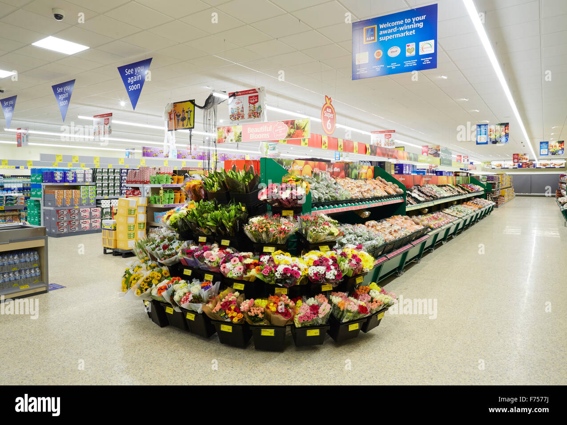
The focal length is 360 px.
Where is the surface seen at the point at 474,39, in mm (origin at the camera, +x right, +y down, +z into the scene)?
(3246, -2940, 6115)

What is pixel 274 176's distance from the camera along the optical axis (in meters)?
3.86

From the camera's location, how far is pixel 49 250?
7.62m

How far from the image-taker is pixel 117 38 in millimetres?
6144

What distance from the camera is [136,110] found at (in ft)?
41.1

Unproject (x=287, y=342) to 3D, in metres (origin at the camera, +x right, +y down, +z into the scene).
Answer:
(0.03, 1.18, 3.26)

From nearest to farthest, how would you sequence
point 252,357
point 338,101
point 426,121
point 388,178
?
point 252,357 → point 388,178 → point 338,101 → point 426,121

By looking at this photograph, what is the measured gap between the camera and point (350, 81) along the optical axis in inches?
340

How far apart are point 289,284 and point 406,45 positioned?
10.5ft

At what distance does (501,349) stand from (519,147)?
24918 mm

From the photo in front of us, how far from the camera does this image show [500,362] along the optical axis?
2880mm

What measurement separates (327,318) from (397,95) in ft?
27.5

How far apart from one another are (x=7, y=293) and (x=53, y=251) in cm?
345

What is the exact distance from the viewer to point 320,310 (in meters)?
3.03

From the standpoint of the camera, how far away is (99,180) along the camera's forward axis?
1052cm

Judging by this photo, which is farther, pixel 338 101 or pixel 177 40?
pixel 338 101

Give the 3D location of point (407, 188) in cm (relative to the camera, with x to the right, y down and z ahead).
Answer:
(266, -52, 775)

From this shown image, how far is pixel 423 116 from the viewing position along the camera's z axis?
1289 centimetres

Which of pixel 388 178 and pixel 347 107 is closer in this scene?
pixel 388 178

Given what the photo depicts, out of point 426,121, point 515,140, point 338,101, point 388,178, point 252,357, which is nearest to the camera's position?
point 252,357

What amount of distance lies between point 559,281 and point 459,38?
13.6 ft

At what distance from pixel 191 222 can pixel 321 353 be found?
1.86 metres

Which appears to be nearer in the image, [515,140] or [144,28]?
[144,28]
